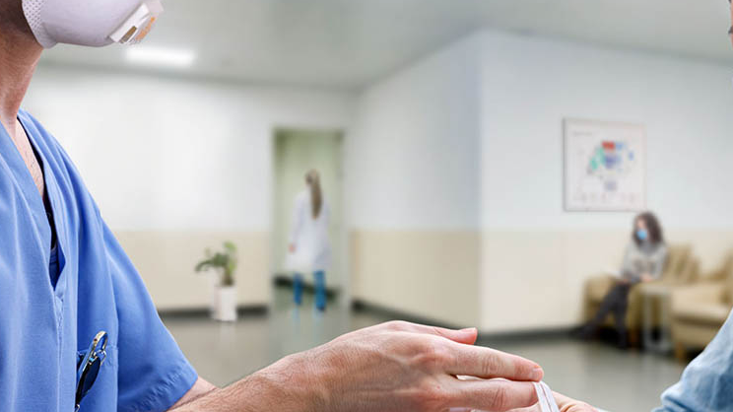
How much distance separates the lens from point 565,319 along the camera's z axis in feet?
21.9

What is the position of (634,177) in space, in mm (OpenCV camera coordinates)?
(2683, -280, 6971)

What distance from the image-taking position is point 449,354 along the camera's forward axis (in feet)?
2.35

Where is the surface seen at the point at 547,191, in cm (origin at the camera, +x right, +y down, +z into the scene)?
(171, -13, 670)

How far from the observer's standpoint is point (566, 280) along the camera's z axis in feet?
21.8

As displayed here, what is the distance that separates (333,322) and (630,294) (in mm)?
3243

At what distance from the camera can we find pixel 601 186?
686cm

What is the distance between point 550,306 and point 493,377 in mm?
6147

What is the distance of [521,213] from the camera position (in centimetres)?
661

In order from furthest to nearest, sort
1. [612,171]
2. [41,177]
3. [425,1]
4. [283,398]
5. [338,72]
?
[338,72] → [612,171] → [425,1] → [41,177] → [283,398]

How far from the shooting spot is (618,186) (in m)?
6.92

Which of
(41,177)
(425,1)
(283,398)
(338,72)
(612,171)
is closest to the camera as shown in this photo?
(283,398)

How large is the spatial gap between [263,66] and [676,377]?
5.38 m

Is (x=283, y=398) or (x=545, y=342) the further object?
(x=545, y=342)

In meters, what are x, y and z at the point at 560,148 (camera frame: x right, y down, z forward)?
(1.85, -0.55, 6.73)

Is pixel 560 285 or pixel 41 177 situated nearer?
pixel 41 177

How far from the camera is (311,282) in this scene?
29.4 ft

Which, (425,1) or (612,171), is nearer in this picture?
(425,1)

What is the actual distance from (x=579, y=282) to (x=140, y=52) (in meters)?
4.96

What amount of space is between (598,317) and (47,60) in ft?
20.6

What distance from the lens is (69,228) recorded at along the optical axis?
879mm

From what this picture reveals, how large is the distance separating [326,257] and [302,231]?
1.38ft

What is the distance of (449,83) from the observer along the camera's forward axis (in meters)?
7.09
